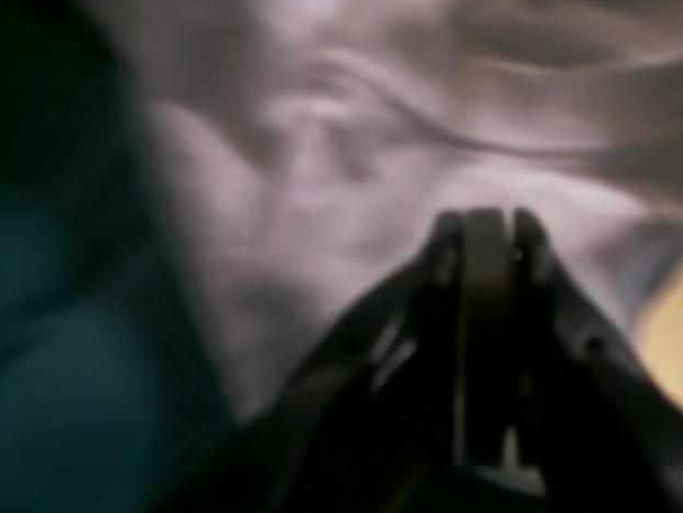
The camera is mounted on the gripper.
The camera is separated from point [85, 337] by 7 in.
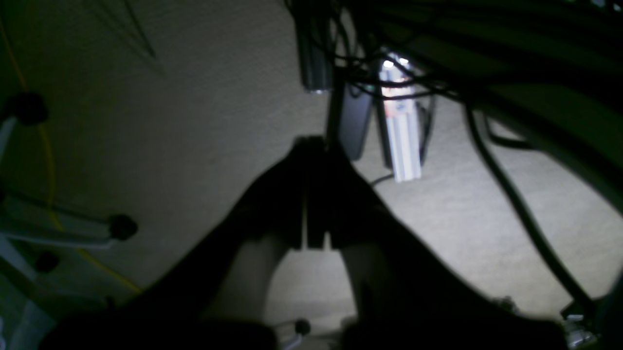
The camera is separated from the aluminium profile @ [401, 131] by 25 in.
